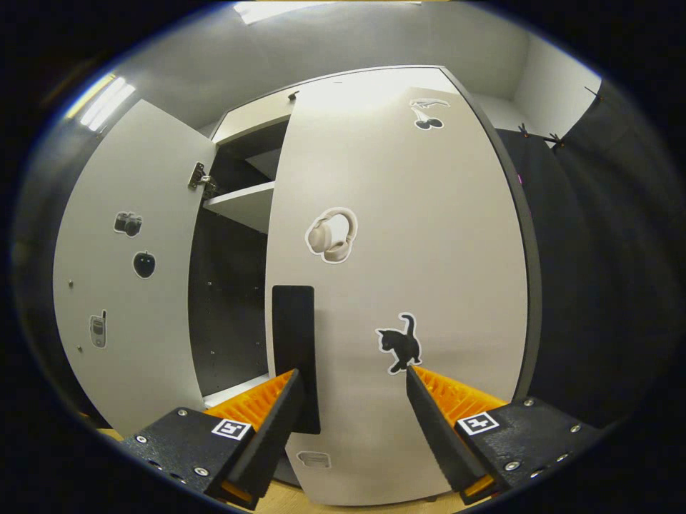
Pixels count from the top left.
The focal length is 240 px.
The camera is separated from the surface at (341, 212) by 23 cm.
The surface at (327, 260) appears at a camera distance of 22 cm.
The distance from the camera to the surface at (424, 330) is 19 cm.
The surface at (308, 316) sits 19 cm from the camera.
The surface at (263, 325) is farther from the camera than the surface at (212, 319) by 15 cm.
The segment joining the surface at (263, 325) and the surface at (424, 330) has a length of 47 cm.
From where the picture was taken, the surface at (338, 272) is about 22 cm away.
